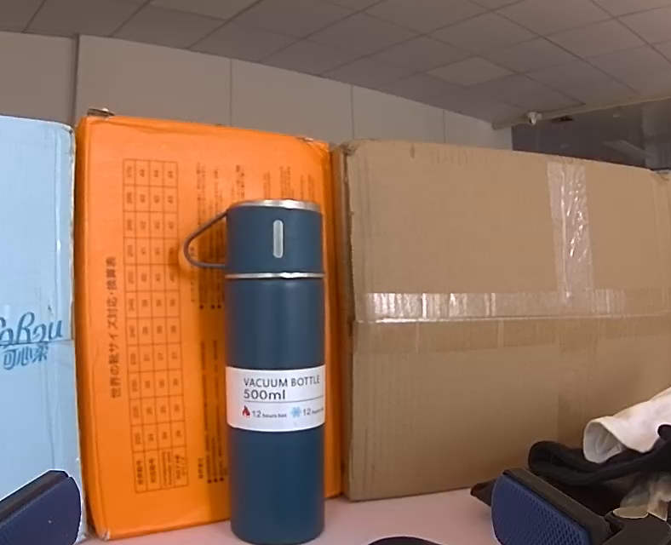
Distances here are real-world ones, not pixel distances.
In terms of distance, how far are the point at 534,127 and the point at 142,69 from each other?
3882 mm

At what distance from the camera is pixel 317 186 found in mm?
503

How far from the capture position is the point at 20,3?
3334 millimetres

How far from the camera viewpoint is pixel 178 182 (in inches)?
17.24

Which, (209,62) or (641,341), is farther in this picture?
(209,62)

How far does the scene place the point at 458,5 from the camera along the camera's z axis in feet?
12.417

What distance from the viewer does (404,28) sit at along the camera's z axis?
4.211 m

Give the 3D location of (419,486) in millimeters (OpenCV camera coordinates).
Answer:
(70, 174, 496)

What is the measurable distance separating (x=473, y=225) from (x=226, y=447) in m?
0.264

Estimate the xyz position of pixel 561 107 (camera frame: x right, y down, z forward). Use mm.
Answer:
(2207, -1620, 5778)

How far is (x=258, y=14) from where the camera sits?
3.949 meters

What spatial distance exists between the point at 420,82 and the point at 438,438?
5173 millimetres

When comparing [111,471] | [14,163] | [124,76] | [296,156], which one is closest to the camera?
[14,163]

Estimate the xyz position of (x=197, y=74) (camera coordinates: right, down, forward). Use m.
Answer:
(-1.009, -1.491, 4.509)

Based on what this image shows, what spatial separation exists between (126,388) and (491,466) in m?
0.309

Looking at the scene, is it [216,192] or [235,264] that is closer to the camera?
[235,264]

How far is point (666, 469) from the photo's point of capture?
278 millimetres

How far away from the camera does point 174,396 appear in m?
0.427

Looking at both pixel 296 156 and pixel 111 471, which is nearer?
pixel 111 471

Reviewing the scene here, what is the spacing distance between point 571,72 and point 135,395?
521.4 centimetres

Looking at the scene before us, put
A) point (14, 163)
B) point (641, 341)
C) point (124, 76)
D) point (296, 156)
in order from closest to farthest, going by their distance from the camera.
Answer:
point (14, 163)
point (296, 156)
point (641, 341)
point (124, 76)

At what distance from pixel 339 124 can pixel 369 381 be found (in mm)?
4952

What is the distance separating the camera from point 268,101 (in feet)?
15.960
